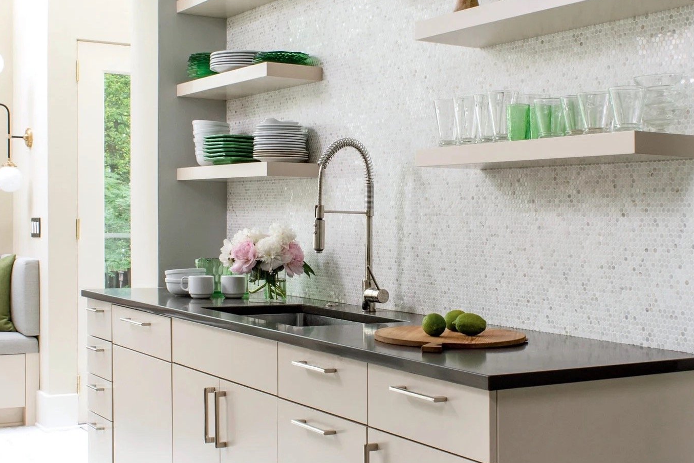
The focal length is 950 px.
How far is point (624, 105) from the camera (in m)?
2.078
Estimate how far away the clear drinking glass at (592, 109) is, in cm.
214.3
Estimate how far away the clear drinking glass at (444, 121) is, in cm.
251.0
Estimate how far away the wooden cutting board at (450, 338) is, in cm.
219.3
